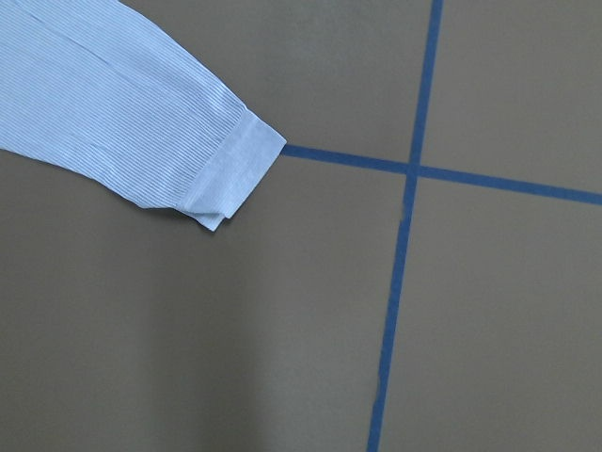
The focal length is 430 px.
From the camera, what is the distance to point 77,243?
1.217 feet

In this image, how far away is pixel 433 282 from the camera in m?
0.38

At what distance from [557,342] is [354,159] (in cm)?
24.0

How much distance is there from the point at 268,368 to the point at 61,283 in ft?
0.62

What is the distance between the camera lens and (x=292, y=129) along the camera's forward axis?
1.241ft

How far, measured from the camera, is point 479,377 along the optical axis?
0.38 meters

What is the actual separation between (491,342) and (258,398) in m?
0.21

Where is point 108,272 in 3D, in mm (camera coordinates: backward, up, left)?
(-371, -41, 165)

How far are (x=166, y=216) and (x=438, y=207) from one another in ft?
0.78

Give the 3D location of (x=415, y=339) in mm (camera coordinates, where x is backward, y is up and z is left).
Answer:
(-378, -100, -98)

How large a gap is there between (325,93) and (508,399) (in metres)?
0.31

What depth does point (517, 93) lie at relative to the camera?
1.262 feet

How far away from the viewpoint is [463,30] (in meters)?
0.39

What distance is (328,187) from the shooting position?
1.240ft

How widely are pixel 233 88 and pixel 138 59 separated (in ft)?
0.28

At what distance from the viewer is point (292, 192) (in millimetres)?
377

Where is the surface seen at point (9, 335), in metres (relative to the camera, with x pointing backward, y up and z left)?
(-0.368, -0.094, 0.248)

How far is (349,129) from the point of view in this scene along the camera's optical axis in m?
0.38
